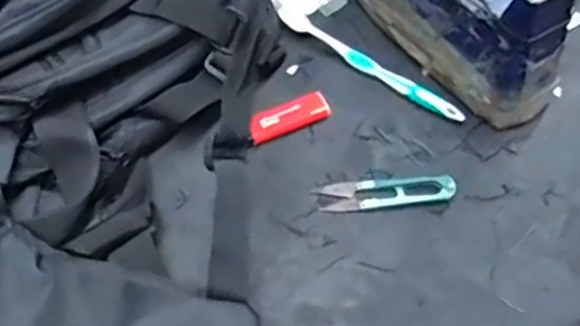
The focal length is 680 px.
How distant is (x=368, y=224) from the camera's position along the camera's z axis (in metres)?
0.501

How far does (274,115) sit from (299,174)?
0.052 metres

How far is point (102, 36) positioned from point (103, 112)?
2.28 inches

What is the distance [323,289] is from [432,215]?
0.101 metres

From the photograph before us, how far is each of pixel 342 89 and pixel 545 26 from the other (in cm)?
16.7

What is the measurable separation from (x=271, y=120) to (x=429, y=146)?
0.412 feet

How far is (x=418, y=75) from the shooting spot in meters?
0.576

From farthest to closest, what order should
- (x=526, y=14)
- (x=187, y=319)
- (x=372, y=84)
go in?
(x=372, y=84), (x=526, y=14), (x=187, y=319)

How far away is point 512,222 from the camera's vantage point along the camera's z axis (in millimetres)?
503

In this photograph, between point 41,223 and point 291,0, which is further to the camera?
point 291,0

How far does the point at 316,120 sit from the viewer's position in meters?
0.549

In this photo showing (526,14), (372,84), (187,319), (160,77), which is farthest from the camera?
(372,84)

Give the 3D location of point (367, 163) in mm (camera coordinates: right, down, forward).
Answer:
(60, 0, 529)

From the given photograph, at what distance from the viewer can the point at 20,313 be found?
0.412 m

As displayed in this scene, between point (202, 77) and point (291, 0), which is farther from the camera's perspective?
point (291, 0)

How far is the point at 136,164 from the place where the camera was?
52.3 centimetres

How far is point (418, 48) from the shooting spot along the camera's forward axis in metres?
0.566

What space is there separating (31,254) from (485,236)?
12.46 inches

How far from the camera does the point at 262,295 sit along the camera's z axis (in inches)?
18.83

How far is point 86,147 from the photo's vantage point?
48.4 cm

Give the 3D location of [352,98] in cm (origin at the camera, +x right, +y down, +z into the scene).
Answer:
(5.1, -5.4, 56.5)

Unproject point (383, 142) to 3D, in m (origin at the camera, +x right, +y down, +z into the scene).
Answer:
(0.074, -0.016, 0.538)

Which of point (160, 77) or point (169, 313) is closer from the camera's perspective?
point (169, 313)
